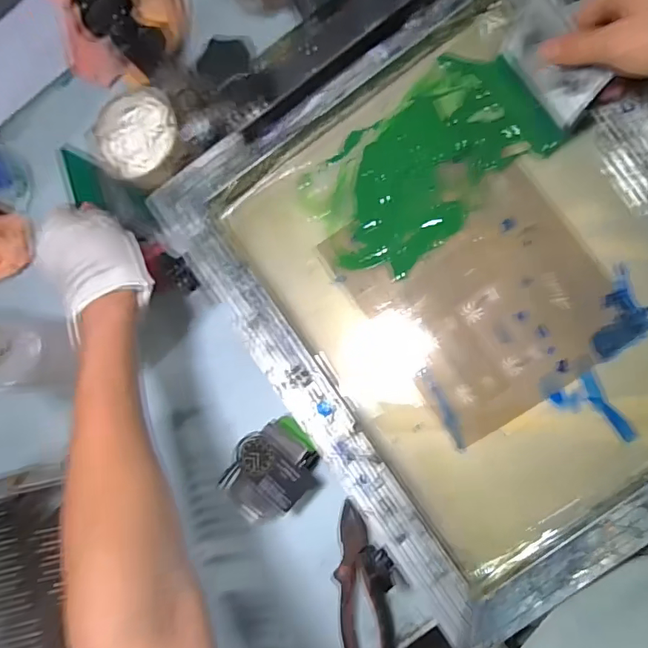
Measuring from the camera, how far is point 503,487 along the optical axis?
1.275 ft

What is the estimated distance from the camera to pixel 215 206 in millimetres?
488

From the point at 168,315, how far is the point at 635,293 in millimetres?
519

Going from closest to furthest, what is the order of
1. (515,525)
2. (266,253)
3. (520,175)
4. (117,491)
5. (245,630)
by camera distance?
(117,491) → (515,525) → (520,175) → (266,253) → (245,630)

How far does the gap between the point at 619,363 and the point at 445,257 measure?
7.13 inches

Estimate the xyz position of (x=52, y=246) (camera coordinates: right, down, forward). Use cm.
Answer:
(-23.6, -6.4, 50.6)

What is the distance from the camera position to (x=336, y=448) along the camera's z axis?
1.359 ft

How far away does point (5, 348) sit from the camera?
0.490 m

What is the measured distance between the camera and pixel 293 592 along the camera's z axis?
54.0cm

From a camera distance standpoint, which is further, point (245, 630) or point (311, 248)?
point (245, 630)

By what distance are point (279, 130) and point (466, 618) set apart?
45.7 centimetres

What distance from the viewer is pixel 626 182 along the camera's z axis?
0.379 m

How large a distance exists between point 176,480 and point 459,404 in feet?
1.196

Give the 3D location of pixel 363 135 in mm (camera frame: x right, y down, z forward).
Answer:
(44, -172, 469)

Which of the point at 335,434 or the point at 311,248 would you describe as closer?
the point at 335,434

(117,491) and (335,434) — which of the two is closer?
(117,491)

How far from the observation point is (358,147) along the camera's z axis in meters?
0.470

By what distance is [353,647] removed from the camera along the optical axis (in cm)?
47.9

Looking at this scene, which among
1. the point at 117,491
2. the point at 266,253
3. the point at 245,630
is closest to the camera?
the point at 117,491

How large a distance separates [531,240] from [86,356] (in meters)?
0.378

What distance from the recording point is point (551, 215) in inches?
16.05

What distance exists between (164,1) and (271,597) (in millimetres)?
701

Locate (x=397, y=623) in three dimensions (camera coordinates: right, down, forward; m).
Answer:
(0.083, 0.337, 0.495)
